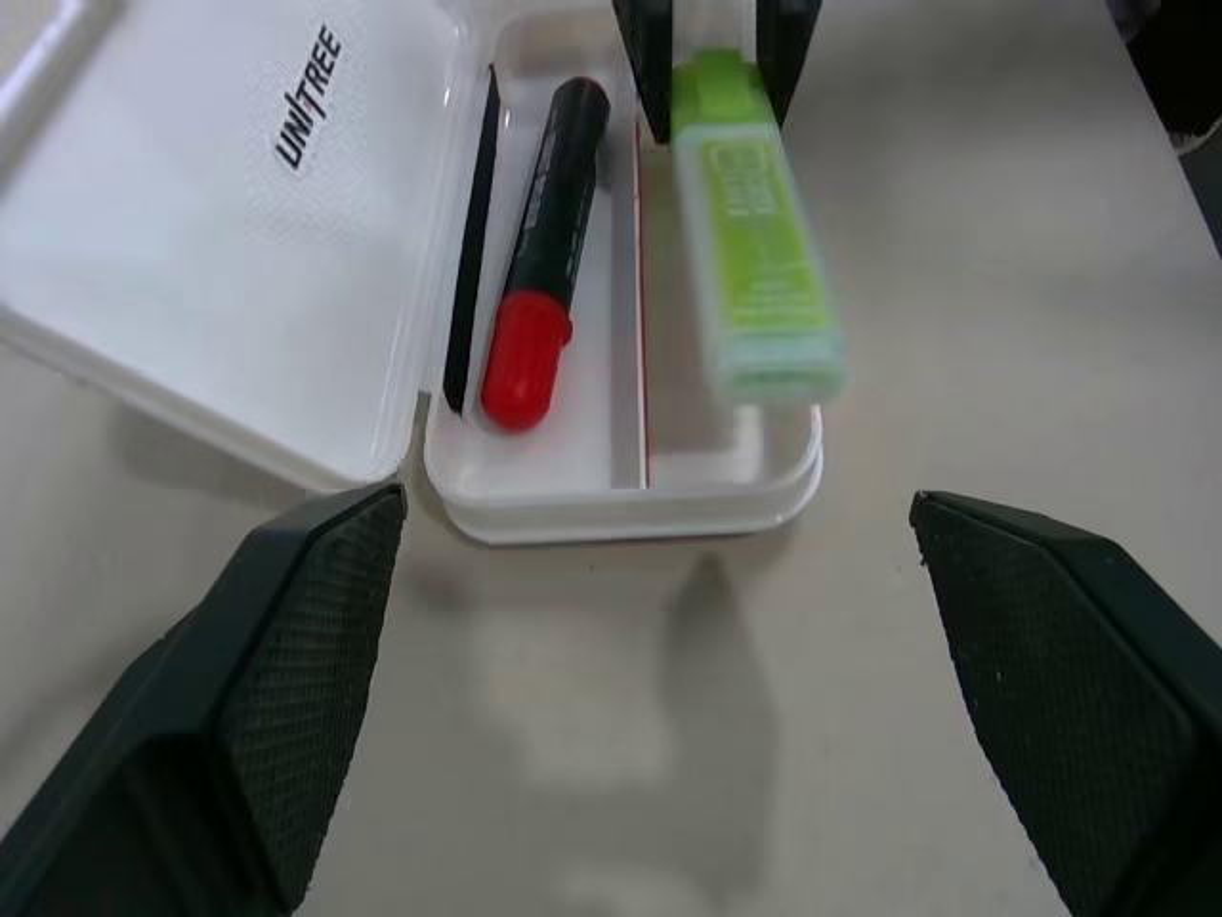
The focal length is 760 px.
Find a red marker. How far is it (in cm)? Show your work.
Location: (541, 256)
Edges: (516, 246), (579, 262)
Size in pixels = √((579 - 516)² + (262 - 246)²) = 65 px
Actual size ≈ 1.6 cm
Depth = focal length × actual size / size in pixels = 760 × 1.6 / 65 = 18.7 cm
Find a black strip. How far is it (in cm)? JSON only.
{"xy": [468, 241], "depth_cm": 20.2}
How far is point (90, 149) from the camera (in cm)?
11.9
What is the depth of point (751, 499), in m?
0.149
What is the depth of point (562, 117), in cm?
21.7
